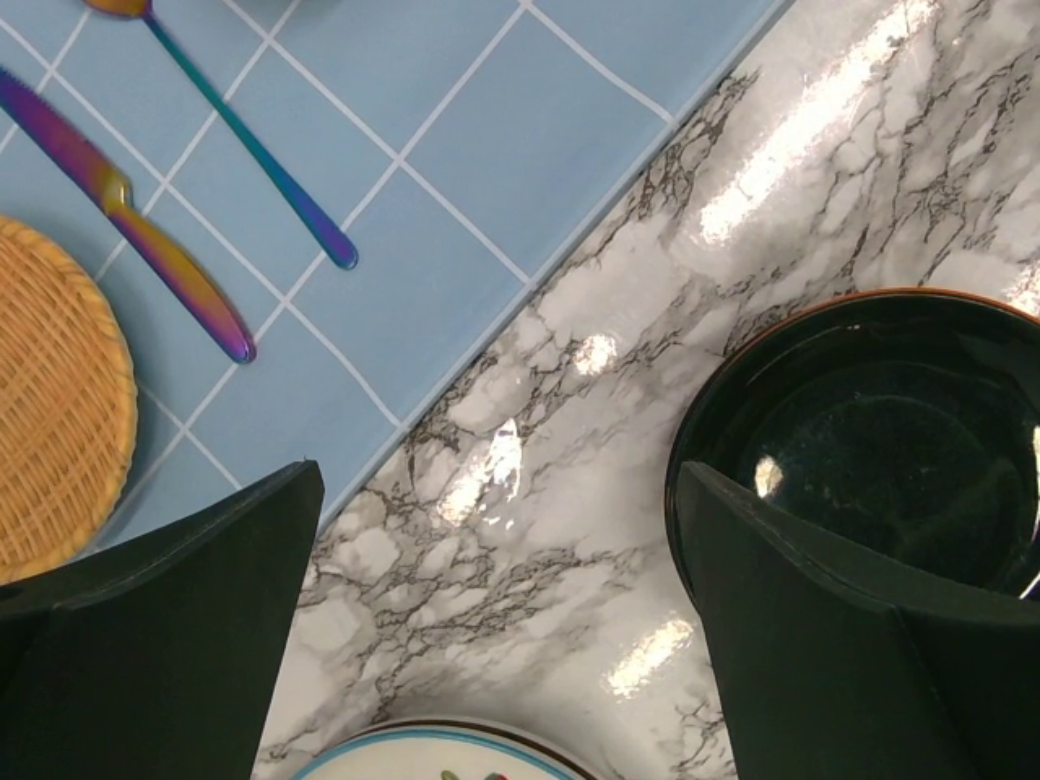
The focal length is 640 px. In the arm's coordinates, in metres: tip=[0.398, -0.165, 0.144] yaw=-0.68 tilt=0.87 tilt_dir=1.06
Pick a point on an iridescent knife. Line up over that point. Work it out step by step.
Iridescent knife: at (130, 226)
Going straight down, the gripper lands at: (566, 434)
Gap right in the picture ≈ -0.204 m
Gap up in the picture ≈ 0.096 m
Picture right, in the arm's axes = (cos(yaw), sin(yaw)) = (cos(-0.68), sin(-0.68)) = (0.778, -0.629)
Picture up, in the arm's axes = (-sin(yaw), cos(yaw)) = (0.629, 0.778)
Move = gap right × picture right + gap up × picture up = -0.204 × (0.778, -0.629) + 0.096 × (0.629, 0.778) = (-0.098, 0.203) m
New position = tip + move = (0.398, -0.165) + (-0.098, 0.203) = (0.300, 0.038) m
Length of the move = √((-0.098)² + 0.203²) = 0.225 m
Lined up before the move (within 0.02 m)? 0.225 ≥ 0.02, so no
